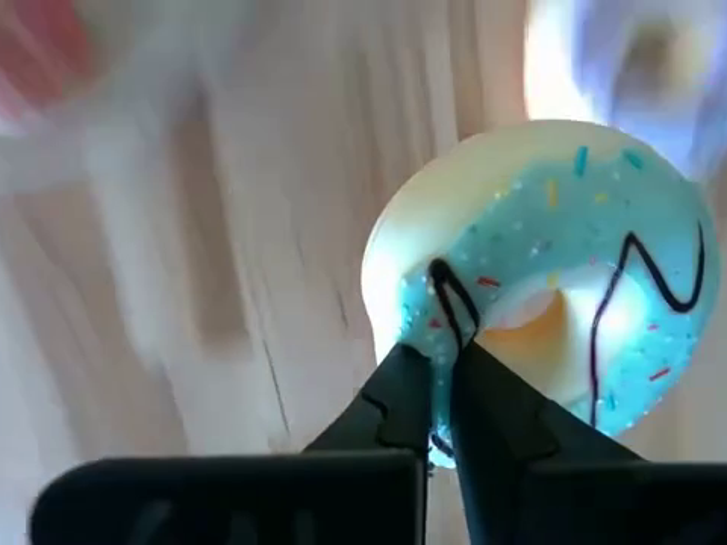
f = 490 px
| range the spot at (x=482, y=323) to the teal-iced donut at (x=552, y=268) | 1.7 cm |
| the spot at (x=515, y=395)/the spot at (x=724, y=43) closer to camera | the spot at (x=515, y=395) |
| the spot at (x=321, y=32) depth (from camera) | 17.2 cm |
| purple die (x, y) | purple die not found |
